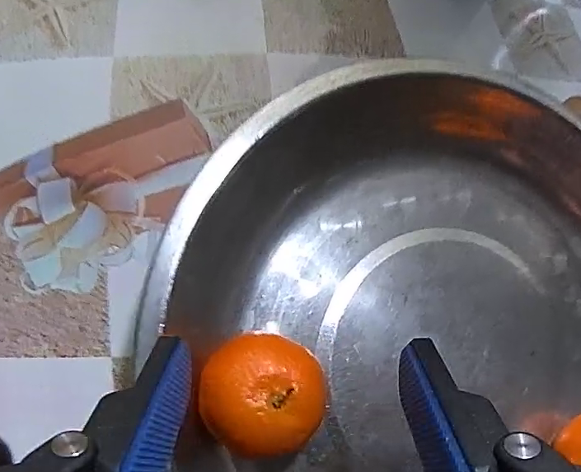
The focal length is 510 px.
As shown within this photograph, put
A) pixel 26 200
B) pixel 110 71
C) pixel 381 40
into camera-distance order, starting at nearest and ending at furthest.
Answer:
pixel 26 200, pixel 110 71, pixel 381 40

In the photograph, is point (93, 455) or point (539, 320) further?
point (539, 320)

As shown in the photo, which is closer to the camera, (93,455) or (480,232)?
(93,455)

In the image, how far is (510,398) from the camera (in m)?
0.19

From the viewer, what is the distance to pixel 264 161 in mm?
167

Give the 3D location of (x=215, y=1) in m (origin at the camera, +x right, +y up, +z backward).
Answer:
(-0.034, 0.107, -0.212)

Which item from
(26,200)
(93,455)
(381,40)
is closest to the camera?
(93,455)

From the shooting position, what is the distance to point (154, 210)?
7.14 inches

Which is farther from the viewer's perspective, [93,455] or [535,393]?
[535,393]

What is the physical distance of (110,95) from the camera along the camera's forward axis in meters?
0.19

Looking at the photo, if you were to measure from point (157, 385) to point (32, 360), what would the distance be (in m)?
0.09

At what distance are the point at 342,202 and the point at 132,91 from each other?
96mm

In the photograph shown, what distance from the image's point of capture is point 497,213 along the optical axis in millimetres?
208

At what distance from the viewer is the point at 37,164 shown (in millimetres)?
177

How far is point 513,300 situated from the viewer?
0.20 meters

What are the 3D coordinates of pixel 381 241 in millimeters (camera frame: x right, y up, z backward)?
(36, -2, -195)

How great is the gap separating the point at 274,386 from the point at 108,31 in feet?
0.53

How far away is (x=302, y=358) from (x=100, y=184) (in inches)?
3.87

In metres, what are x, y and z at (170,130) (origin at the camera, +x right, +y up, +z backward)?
(-0.047, 0.041, -0.191)

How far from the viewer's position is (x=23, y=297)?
163mm

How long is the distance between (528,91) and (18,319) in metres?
0.22

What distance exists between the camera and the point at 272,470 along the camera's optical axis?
16.2 centimetres

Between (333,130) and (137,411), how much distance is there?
12.5cm
